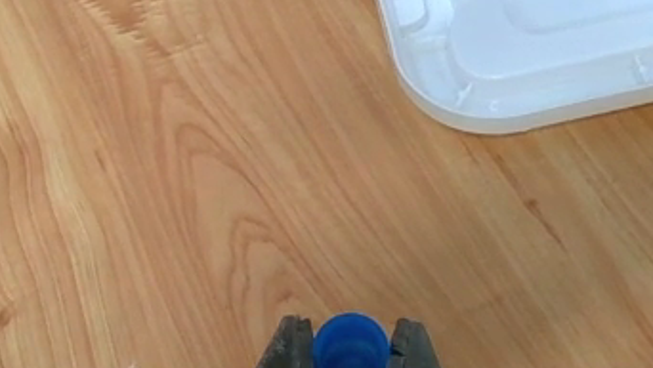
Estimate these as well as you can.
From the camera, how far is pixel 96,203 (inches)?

Estimated at 10.9 inches.

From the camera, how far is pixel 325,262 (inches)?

Estimated at 10.0 inches.

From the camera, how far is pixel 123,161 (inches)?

Estimated at 11.1 inches.

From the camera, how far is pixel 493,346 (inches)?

Estimated at 9.2 inches.

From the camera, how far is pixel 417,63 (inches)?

Estimated at 10.8 inches.

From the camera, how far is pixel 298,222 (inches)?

Estimated at 10.3 inches.

